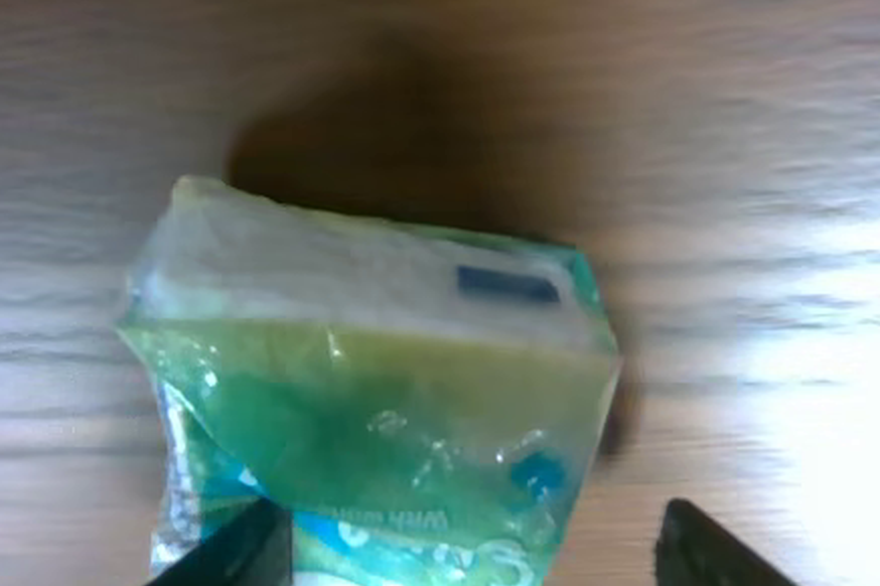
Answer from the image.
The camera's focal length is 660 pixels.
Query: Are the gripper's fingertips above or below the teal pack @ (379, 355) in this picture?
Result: below
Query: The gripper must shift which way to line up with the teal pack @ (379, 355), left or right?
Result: left
